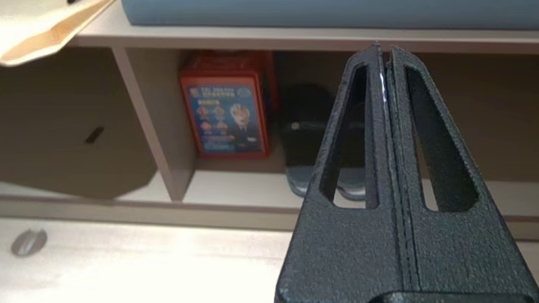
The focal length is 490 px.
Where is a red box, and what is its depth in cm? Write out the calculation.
Pixel: (220, 77)
Endpoints: (186, 106), (263, 104)
Size in the image = sqrt((263 - 186)^2 + (106 - 104)^2) = 77 px
True size ≈ 13.6 cm
Depth = focal length * true size / size in the image = 490 * 13.6 / 77 = 86.5 cm
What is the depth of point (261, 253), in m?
0.853
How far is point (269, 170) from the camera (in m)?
0.898
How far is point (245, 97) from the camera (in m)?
0.835
